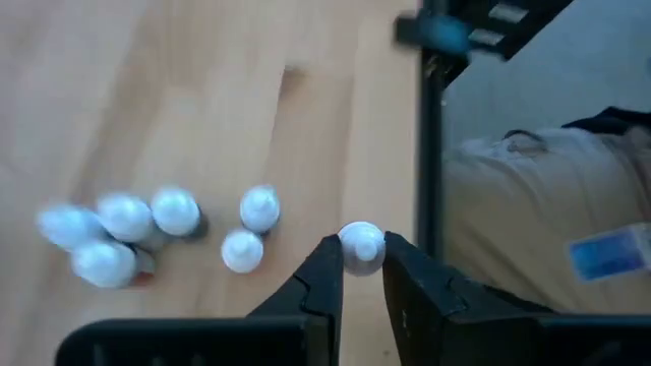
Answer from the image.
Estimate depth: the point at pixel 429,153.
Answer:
21.3cm
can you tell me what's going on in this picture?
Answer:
a black gripper is holding a small white rounded object over a light wooden table, with more white-topped objects grouped to the left and someone in tan pants partly visible on the right.
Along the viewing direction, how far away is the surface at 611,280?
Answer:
43.5cm
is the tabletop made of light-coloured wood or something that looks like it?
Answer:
yes, the tabletop has a light wood look.
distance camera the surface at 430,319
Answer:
6.5cm
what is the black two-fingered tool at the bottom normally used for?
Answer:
it's normally used for gripping and picking things up.
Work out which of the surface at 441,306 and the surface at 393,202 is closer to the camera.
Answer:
The surface at 441,306
